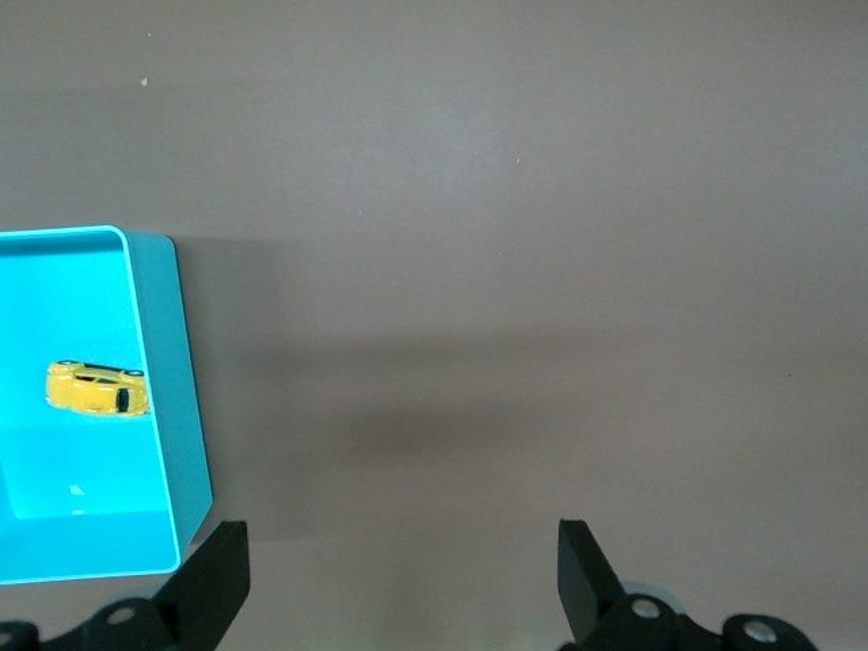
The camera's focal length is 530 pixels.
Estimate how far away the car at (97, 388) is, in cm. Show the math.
Physical size ≈ 4.8 cm
Edge pixels: (95, 414), (100, 366)
Apparent size = √((100 - 95)² + (414 - 366)²) = 48 px
Depth = focal length × physical size / apparent size = 530 × 4.8 / 48 = 53.0 cm
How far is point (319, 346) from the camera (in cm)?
55.4
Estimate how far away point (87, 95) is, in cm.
50.0
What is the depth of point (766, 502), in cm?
60.1
